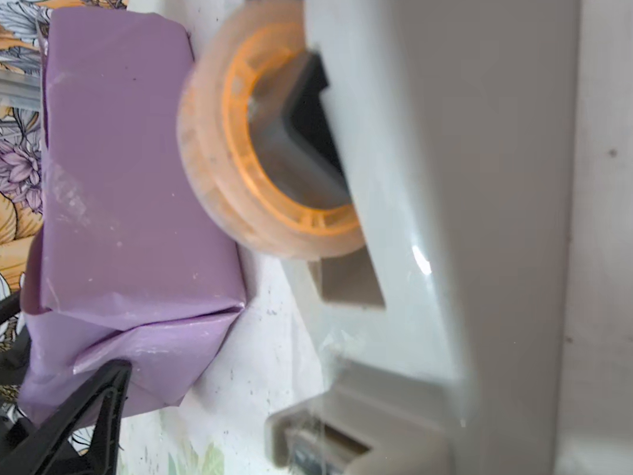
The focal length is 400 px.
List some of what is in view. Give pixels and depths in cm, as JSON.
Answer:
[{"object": "grey tape dispenser", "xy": [432, 153], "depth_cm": 5.7}]

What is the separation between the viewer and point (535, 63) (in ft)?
0.215

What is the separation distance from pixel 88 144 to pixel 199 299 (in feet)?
0.282

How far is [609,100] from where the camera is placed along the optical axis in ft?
0.217

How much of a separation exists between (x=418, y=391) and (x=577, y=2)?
2.89 inches

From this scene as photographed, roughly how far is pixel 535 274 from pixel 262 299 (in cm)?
14.4

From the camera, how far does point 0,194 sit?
77.5 centimetres

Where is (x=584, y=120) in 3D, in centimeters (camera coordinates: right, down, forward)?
(5.0, -2.0, 7.0)

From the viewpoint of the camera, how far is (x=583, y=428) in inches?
2.64

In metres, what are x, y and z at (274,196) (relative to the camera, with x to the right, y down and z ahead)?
(-0.006, -0.006, 0.070)

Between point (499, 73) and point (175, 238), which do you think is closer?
point (499, 73)

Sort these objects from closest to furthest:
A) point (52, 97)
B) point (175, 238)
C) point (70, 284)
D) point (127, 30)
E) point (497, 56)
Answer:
1. point (497, 56)
2. point (70, 284)
3. point (175, 238)
4. point (52, 97)
5. point (127, 30)

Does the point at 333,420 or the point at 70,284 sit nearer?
the point at 333,420

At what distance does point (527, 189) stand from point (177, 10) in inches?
12.60

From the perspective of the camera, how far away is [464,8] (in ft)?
0.195

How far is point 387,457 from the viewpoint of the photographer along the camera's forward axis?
0.062 m

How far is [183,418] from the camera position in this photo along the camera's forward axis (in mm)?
314

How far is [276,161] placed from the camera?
6.8 centimetres
